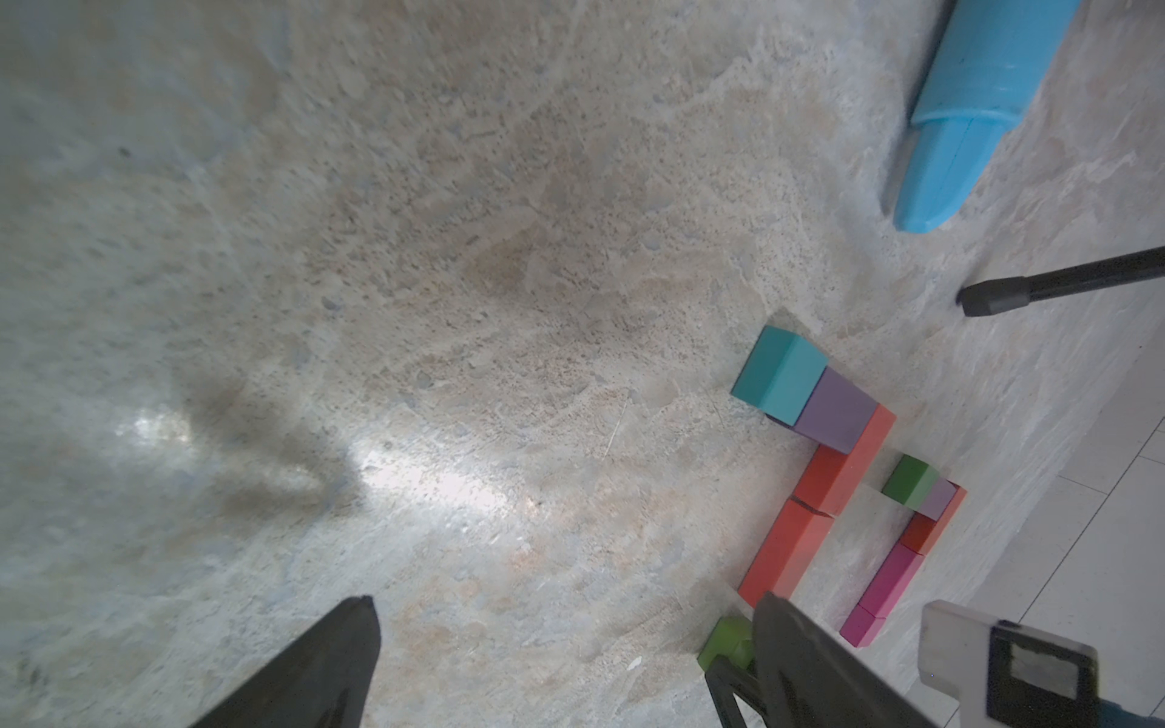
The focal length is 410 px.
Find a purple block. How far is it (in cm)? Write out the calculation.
Position in the image: (835, 411)
Opposite edges: (818, 442), (854, 385)
Size in pixels = √((854 - 818)² + (442 - 385)²) = 67 px
Actual size ≈ 2.9 cm
Distance = focal length · actual size / size in pixels = 410 · 2.9 / 67 = 17.7 cm
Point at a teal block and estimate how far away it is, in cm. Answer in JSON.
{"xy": [781, 374], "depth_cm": 15.5}
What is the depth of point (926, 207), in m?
0.154
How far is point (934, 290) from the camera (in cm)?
21.8
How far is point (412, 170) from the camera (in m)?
0.089
